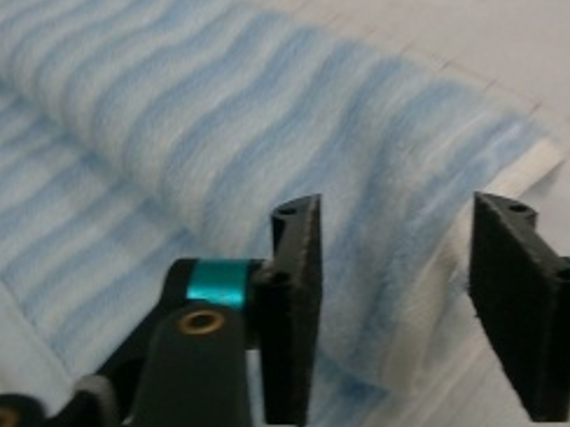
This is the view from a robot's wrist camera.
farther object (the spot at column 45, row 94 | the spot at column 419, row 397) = the spot at column 45, row 94
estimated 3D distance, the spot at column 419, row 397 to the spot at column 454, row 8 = 16.3 centimetres
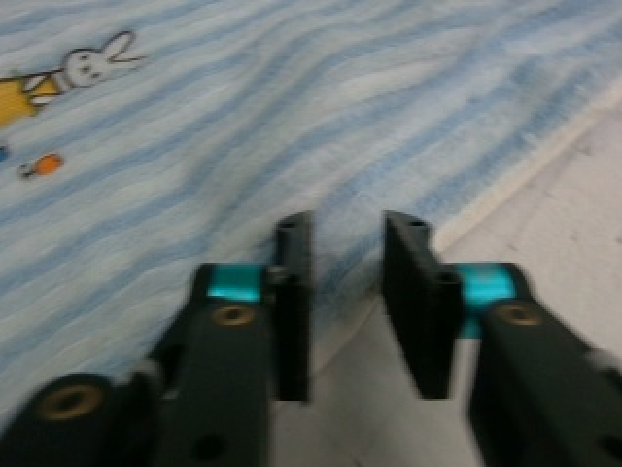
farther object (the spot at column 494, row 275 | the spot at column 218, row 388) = the spot at column 494, row 275
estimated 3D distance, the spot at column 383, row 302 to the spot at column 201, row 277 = 4.1 centimetres
